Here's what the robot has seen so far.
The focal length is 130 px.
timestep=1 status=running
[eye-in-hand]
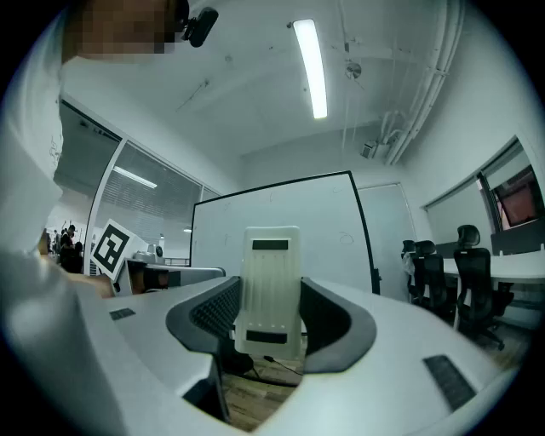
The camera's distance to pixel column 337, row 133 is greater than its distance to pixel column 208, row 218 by 1.55 meters.
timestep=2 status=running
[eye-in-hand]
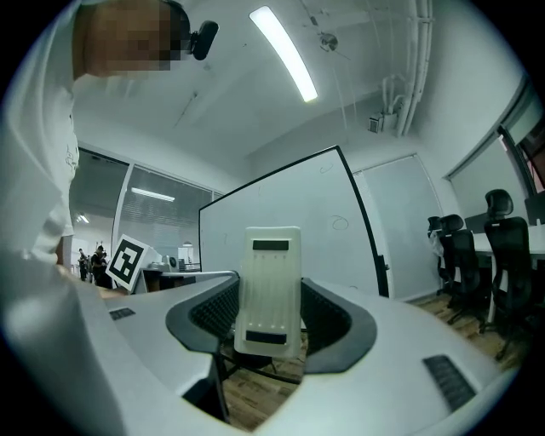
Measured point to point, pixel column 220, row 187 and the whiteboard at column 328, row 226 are 2.29 meters apart.
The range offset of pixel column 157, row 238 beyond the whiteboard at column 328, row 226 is 0.70 meters.
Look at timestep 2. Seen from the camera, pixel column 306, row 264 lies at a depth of 0.59 meters.
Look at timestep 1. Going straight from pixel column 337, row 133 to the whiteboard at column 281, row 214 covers 2.94 meters.
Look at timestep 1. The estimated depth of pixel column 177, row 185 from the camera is 1.53 meters.
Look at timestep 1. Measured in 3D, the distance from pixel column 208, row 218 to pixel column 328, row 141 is 2.96 meters.
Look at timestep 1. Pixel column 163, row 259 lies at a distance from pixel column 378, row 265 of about 3.38 meters.
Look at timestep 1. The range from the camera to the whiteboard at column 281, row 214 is 0.77 meters.
